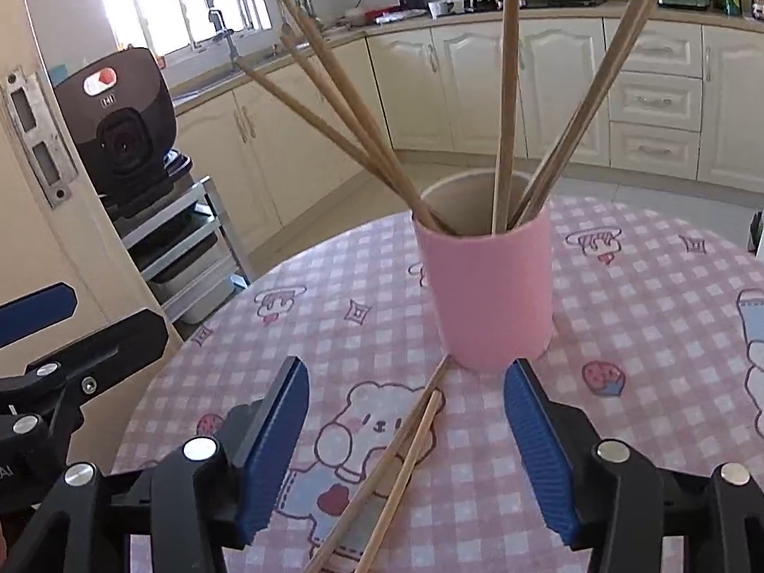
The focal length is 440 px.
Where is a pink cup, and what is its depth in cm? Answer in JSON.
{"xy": [490, 286], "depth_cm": 23.6}
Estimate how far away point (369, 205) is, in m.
2.06
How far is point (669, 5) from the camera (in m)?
1.30
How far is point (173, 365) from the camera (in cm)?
34.8
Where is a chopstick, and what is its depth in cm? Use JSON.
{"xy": [388, 461], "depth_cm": 23.7}
